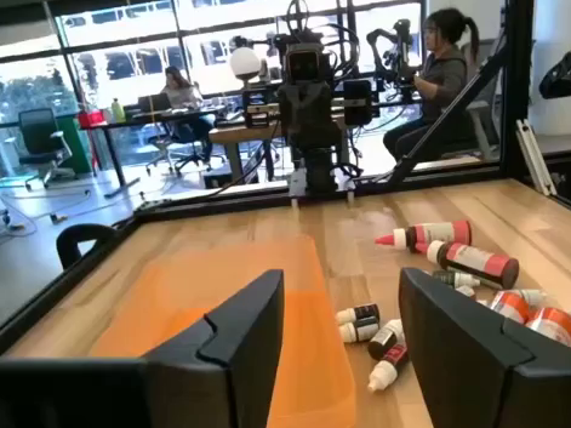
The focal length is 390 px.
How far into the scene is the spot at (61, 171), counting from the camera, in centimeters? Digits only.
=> 452.9
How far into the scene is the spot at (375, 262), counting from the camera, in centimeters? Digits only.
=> 49.8
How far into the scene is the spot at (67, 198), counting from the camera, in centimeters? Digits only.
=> 413.5
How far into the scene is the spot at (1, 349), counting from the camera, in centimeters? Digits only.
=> 43.7
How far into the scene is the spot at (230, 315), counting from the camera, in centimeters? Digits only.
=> 7.6
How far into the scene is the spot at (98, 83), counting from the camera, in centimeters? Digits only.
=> 394.1
